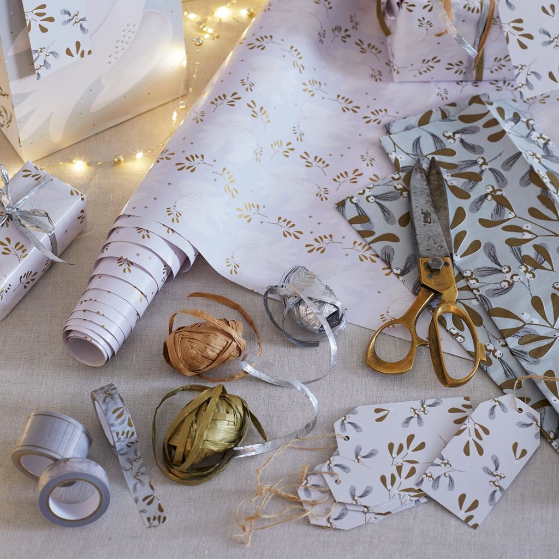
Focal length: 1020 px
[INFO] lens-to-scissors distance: 872 mm
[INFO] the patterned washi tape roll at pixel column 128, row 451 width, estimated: 18 mm
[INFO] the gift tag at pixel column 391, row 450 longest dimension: 132 mm
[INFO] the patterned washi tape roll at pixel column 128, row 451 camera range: 795 mm
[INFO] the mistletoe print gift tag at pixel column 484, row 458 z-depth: 803 mm
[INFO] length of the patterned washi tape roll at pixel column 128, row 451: 116 mm
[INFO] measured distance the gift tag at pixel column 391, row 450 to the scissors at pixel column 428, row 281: 153 mm
